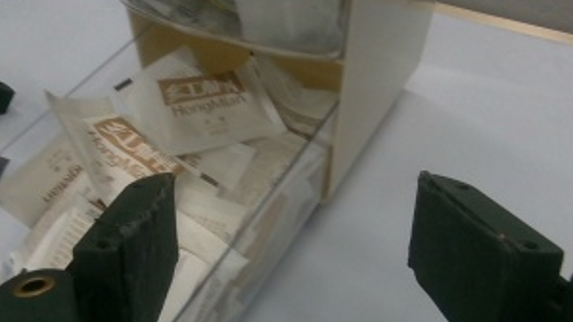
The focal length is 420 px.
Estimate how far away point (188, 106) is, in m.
0.210
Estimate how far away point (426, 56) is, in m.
0.352
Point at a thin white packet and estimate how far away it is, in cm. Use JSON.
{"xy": [202, 112], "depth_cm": 21.0}
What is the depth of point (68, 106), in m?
0.173
